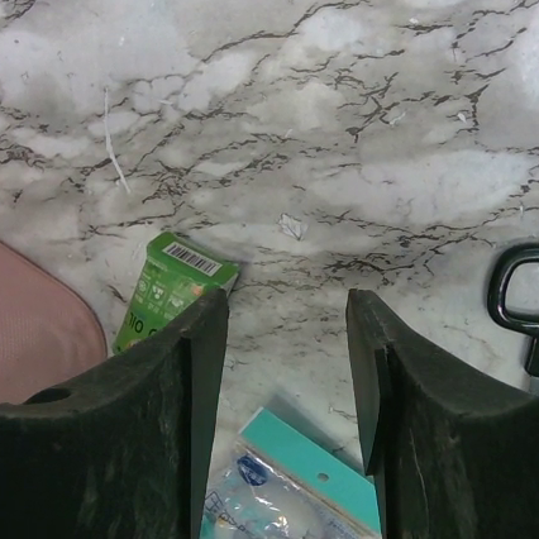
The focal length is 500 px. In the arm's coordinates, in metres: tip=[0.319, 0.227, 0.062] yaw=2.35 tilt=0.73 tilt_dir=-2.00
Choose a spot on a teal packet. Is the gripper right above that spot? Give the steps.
Teal packet: pixel (308, 470)
Spot straight below the gripper: (325, 261)
Error right in the image ~ -0.007 m
Error up in the image ~ -0.091 m
Image right, in the arm's axes = (cos(yaw), sin(yaw)) = (cos(2.35), sin(2.35)) = (-0.703, 0.711)
Image up, in the arm's axes = (-sin(yaw), cos(yaw)) = (-0.711, -0.703)
Move = error right * image right + error up * image up = -0.007 * (-0.703, 0.711) + (-0.091) * (-0.711, -0.703) = (0.070, 0.059) m
Target = tip + move = (0.319, 0.227) + (0.070, 0.059) = (0.389, 0.286) m
Length of the move = sqrt(0.070**2 + 0.059**2) = 0.092 m
Lined up (within 0.02 m)? 0.092 >= 0.02, so no
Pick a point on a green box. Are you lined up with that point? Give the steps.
Green box: pixel (171, 289)
Spot straight below the gripper: (325, 261)
Error right in the image ~ -0.054 m
Error up in the image ~ -0.010 m
Image right, in the arm's axes = (cos(yaw), sin(yaw)) = (cos(2.35), sin(2.35)) = (-0.703, 0.711)
Image up, in the arm's axes = (-sin(yaw), cos(yaw)) = (-0.711, -0.703)
Move = error right * image right + error up * image up = -0.054 * (-0.703, 0.711) + (-0.010) * (-0.711, -0.703) = (0.045, -0.031) m
Target = tip + move = (0.319, 0.227) + (0.045, -0.031) = (0.364, 0.196) m
Length of the move = sqrt(0.045**2 + (-0.031)**2) = 0.055 m
Lined up (within 0.02 m)? 0.055 >= 0.02, so no
